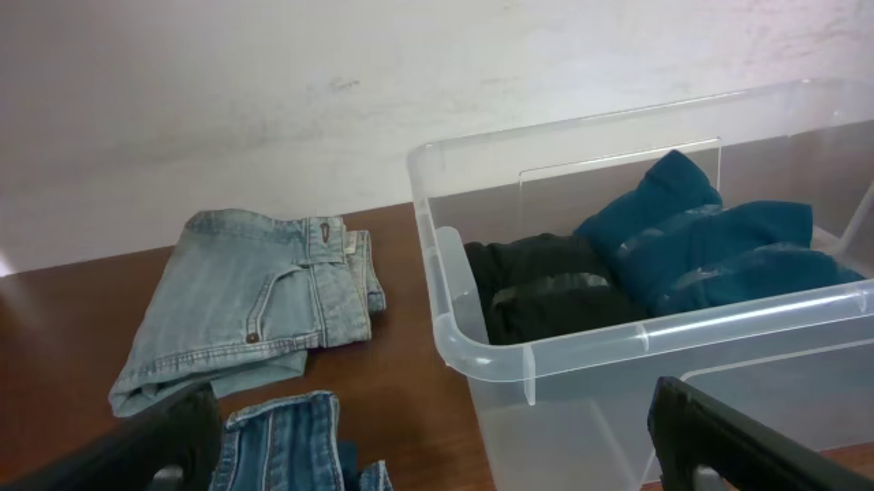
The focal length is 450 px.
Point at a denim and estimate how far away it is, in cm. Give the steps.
Location: (268, 293)
Edge pixels: (144, 318), (371, 271)
Size in pixels = √((371 − 144)² + (318 − 271)²) = 232 px
Real size ≈ 19.9 cm
Distance = focal length × real size / size in pixels = 450 × 19.9 / 232 = 38.6 cm
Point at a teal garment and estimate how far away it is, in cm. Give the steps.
Location: (675, 190)
Edge pixels: (600, 255), (702, 172)
Size in pixels = √((702 − 600)² + (255 − 172)²) = 132 px
Real size ≈ 10.6 cm
Distance = focal length × real size / size in pixels = 450 × 10.6 / 132 = 36.1 cm
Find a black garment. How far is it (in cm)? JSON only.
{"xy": [551, 295], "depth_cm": 31.3}
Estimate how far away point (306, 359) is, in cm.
36.9
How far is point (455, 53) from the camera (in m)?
0.557
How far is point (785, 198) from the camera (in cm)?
44.5
